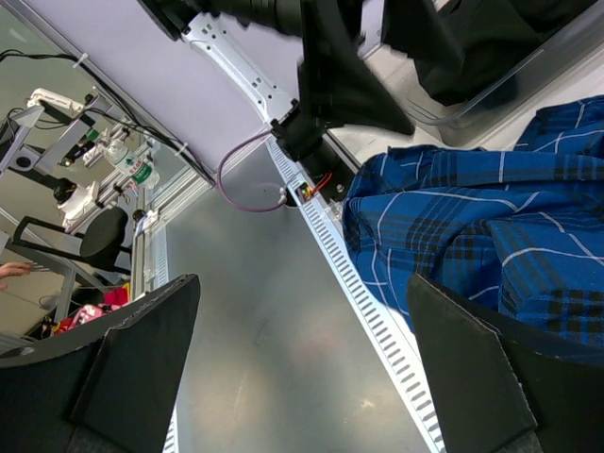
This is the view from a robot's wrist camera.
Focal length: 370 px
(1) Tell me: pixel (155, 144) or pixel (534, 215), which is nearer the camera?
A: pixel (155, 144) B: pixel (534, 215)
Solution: B: pixel (534, 215)
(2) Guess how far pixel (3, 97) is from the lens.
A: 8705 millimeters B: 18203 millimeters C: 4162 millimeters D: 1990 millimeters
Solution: D: 1990 millimeters
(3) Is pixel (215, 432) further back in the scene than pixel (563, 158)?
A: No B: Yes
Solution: B: Yes
